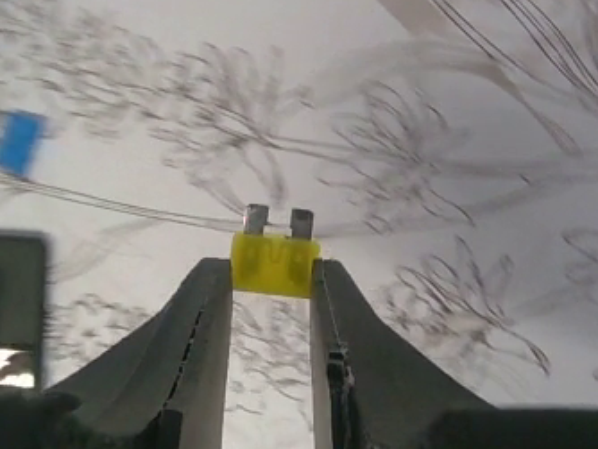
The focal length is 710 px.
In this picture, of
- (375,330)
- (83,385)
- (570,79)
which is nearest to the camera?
(83,385)

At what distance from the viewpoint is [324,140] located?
8.77 inches

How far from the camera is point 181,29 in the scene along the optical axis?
226mm

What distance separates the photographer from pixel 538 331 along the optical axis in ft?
0.717

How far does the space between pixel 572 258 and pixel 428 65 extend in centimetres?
7.4

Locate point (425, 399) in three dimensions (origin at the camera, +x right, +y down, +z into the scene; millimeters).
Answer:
(14, 19, 79)

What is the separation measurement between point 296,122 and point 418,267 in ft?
0.195

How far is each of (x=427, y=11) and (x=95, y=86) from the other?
4.33 inches

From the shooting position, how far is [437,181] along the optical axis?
22.0cm

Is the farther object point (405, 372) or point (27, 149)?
point (27, 149)

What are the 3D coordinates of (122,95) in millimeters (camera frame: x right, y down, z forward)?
(-58, -43, 229)

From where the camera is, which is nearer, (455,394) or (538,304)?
(455,394)

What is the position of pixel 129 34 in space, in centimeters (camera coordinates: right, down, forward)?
(-5.6, -6.3, 22.8)

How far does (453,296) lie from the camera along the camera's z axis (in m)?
0.220

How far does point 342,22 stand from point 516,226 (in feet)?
0.273

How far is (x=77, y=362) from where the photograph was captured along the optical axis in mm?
234

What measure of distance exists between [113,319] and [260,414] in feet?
0.188

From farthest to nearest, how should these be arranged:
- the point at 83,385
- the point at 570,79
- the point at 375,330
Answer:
the point at 570,79 → the point at 375,330 → the point at 83,385

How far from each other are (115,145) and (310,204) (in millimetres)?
67

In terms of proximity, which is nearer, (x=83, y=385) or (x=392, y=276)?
(x=83, y=385)

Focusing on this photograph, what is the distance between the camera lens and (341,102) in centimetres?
22.2

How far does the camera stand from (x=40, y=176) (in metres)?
0.233

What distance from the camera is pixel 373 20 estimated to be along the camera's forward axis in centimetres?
22.0
